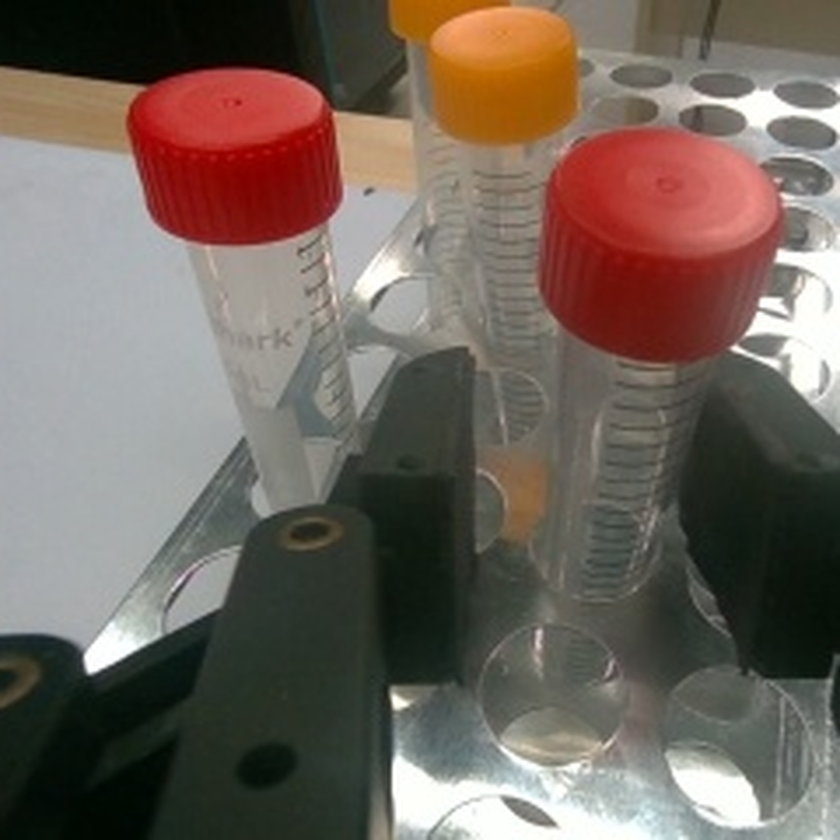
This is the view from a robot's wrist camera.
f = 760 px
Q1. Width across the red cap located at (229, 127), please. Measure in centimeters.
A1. 2.0

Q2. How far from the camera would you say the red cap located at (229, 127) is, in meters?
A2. 0.076

